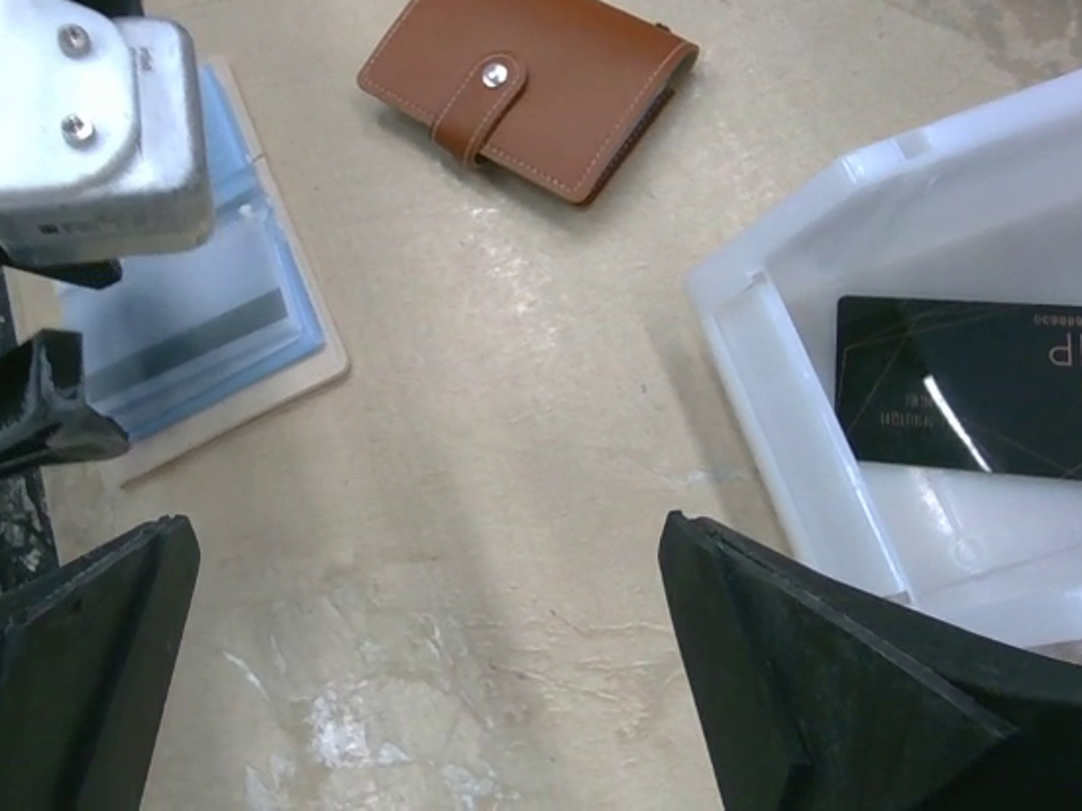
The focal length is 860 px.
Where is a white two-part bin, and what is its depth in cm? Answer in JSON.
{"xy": [1069, 197], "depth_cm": 26.5}
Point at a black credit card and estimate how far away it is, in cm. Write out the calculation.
Location: (982, 387)
Edge pixels: (992, 471), (1000, 304)
Size in the image = √((1000 − 992)² + (471 − 304)²) = 167 px
Real size ≈ 5.2 cm
Distance from the camera = focal length × real size / size in the image = 860 × 5.2 / 167 = 26.8 cm
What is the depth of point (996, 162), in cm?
21.8
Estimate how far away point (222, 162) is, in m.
0.35
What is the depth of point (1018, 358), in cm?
25.9
